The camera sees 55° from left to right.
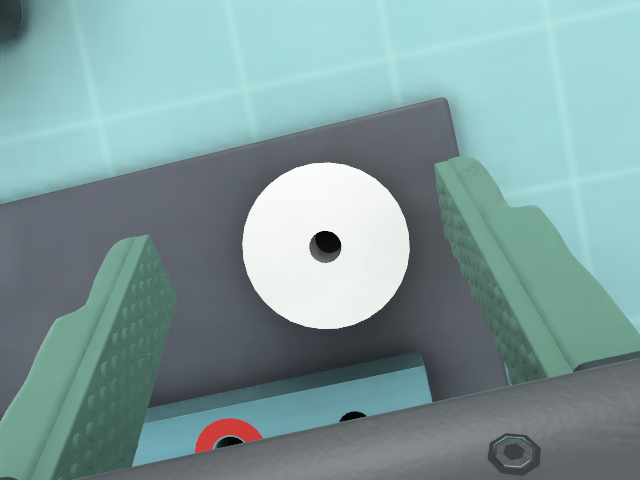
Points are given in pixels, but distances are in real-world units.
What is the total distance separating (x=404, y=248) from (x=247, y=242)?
45 millimetres

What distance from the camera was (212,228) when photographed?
203 mm

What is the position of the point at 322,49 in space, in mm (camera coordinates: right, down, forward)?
(1, -62, 201)

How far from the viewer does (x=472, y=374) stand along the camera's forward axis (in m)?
0.20

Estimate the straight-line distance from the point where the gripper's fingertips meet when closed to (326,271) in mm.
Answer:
27

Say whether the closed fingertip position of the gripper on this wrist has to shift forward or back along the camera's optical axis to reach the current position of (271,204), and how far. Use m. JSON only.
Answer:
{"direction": "forward", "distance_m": 0.023}

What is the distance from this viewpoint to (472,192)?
12.7 cm

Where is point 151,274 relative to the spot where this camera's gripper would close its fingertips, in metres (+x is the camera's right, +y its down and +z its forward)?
(-0.035, 0.010, -0.007)

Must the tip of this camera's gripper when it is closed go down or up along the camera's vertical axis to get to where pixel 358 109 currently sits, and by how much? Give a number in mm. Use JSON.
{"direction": "up", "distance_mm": 41}

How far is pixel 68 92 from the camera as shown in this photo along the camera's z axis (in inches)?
8.18

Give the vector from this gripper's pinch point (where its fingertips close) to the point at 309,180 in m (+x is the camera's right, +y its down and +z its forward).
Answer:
(0.002, -0.015, 0.022)

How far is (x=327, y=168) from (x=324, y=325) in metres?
0.04

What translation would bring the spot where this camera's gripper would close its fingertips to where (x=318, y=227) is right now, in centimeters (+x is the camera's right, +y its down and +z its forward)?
(0.5, -0.2, 2.3)

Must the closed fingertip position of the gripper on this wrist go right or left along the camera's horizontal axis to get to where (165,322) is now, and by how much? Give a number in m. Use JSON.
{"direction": "left", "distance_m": 0.032}

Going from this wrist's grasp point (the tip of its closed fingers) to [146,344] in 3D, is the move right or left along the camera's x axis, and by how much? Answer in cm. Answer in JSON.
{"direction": "left", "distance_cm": 3.2}

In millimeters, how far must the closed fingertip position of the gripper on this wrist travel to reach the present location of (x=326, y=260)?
31

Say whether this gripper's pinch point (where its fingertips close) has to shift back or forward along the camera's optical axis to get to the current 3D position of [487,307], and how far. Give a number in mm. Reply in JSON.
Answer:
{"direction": "back", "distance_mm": 40}

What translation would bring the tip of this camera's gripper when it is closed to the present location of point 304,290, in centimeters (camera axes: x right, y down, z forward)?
(0.1, 1.6, 2.5)

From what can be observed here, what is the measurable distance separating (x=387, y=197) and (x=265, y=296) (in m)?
0.04

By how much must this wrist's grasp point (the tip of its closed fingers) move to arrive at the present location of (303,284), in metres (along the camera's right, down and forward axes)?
(0.000, 0.015, 0.025)
